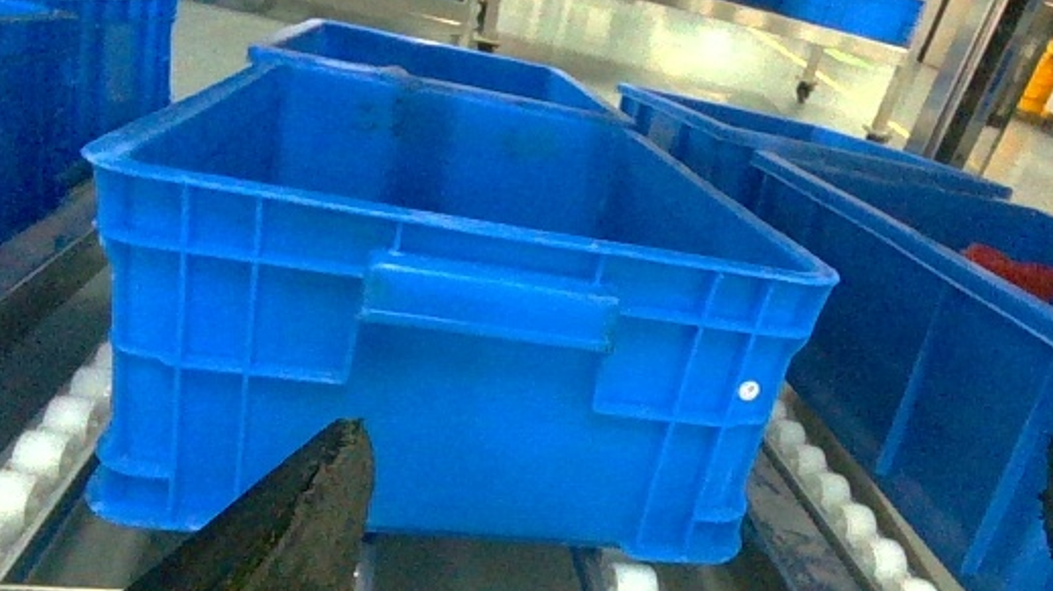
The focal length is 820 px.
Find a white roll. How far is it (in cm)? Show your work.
Pixel: (45, 453)
Edges: (17, 442), (69, 465)
Span in the image = √((69 - 17)² + (465 - 442)²) = 57 px
Actual span ≈ 2.7 cm
Distance = focal length × actual span / span in the image = 820 × 2.7 / 57 = 38.8 cm
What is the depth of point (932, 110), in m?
1.145
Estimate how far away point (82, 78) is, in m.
0.723
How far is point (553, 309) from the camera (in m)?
0.335
